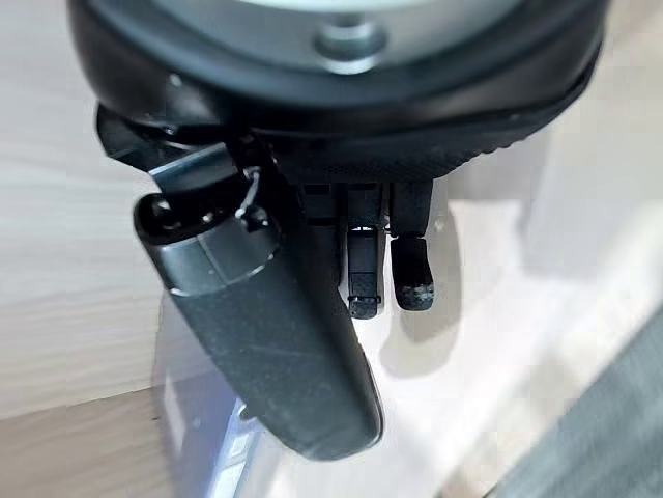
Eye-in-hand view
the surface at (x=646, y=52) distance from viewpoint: 83 mm
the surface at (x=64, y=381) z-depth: 355 mm
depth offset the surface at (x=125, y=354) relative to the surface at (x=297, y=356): 313 mm
